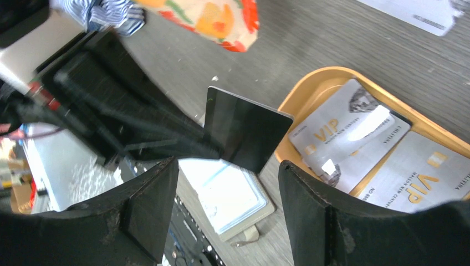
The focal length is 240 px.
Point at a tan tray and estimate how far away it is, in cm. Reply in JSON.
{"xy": [322, 82], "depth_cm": 23.3}
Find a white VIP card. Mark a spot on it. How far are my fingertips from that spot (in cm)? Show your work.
Where the fingertips would meet: at (227, 165), depth: about 14.9 cm
White VIP card: at (351, 118), depth: about 21.9 cm
Forward = object depth - fingertip depth = 21.9 - 14.9 = 7.0 cm
Right of the fingertips: about 11.2 cm
Down from the fingertips: about -3.4 cm
Total distance = sqrt(forward^2 + right^2 + down^2) = sqrt(7.0^2 + 11.2^2 + (-3.4)^2) = 13.6 cm
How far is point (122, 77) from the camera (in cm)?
16.8
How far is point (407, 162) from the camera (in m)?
0.196
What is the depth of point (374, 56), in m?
0.215
